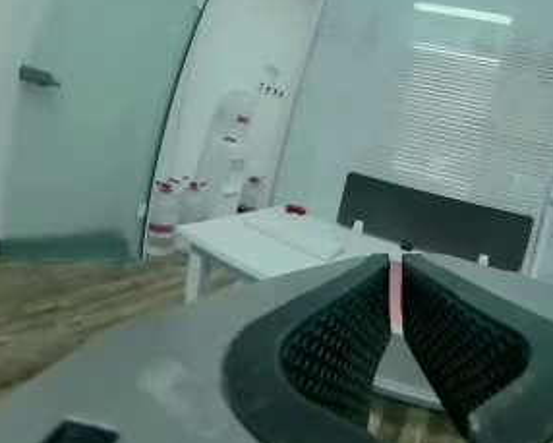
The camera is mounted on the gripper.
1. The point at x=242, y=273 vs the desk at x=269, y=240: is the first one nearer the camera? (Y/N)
Y
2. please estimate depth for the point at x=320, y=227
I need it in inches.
48.3 inches
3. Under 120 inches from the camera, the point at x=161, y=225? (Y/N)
Y
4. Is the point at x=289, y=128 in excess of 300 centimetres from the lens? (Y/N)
N
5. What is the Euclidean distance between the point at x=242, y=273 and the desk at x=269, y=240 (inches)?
6.8 inches
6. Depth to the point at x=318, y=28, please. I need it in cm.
121.6 centimetres
